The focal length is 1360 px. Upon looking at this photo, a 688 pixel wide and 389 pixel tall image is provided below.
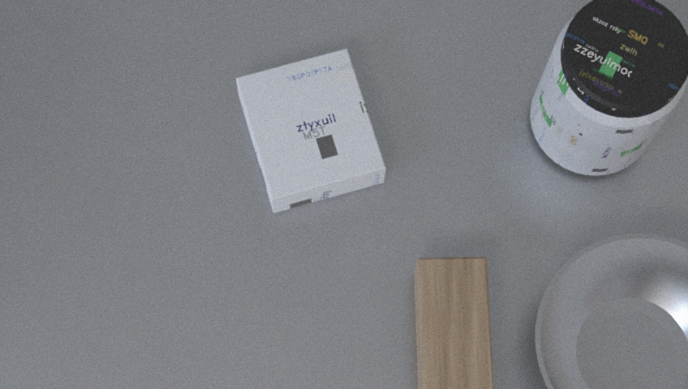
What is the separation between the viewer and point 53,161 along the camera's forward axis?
838 mm

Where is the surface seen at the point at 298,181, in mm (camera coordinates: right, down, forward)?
(-27, -7, 806)

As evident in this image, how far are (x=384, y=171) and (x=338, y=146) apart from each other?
32 mm

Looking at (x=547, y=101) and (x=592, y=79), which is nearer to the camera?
(x=592, y=79)

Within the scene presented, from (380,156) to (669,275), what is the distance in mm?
185

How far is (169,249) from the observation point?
823mm

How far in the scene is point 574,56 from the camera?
29.34 inches

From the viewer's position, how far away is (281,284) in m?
0.818

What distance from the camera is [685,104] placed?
0.857 metres

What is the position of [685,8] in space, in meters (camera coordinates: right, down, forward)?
(0.219, -0.120, 0.877)

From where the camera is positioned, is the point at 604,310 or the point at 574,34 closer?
the point at 574,34

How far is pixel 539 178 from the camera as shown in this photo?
84.1cm

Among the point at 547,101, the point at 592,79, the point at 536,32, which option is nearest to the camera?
the point at 592,79

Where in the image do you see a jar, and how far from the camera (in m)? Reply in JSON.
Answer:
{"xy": [609, 84], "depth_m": 0.741}

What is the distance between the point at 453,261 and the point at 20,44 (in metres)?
0.307

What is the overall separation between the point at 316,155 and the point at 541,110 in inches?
5.36

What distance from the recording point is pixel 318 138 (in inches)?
32.07

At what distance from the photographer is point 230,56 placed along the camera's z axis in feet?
2.826
